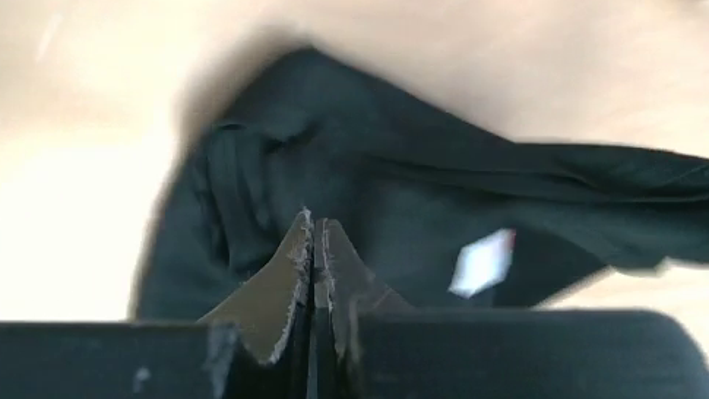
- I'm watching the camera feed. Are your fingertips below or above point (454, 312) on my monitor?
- above
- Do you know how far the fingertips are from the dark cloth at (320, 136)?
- about 6.4 inches
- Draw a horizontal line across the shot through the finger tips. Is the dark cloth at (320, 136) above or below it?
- above
